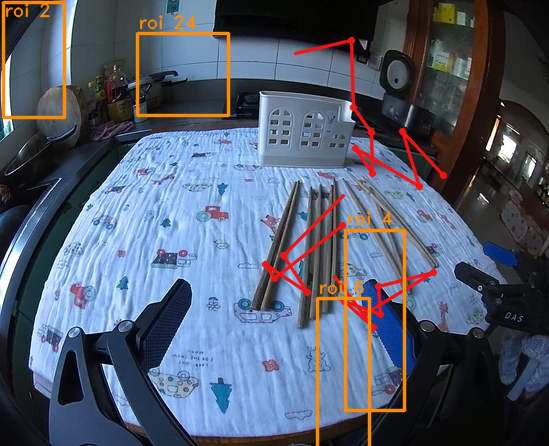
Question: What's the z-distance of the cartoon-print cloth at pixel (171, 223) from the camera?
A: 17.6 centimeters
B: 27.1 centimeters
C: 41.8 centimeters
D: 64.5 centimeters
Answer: B

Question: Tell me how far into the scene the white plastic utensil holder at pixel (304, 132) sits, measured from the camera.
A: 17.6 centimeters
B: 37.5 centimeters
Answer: B

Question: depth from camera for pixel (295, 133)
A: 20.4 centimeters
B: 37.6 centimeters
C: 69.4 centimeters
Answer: B

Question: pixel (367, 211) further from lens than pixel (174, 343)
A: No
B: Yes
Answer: B

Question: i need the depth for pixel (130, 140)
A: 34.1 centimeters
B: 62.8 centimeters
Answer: B

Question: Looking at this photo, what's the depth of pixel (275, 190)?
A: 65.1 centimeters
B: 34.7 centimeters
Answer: B

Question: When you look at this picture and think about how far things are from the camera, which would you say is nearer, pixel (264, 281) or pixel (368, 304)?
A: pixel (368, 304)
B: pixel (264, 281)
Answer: A

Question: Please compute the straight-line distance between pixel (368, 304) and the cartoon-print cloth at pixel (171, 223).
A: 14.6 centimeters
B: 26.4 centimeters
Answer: B

